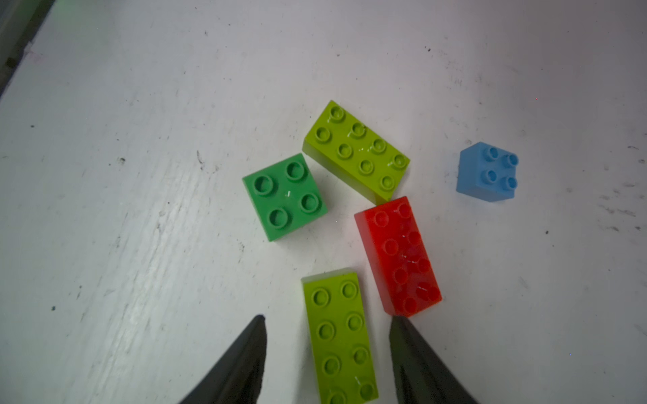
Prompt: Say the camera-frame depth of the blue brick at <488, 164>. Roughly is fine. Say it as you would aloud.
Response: One hundred sixty-two millimetres

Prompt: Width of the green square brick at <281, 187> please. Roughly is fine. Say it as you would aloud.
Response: Thirty-one millimetres

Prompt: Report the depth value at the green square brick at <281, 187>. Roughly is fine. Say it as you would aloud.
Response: One hundred eleven millimetres

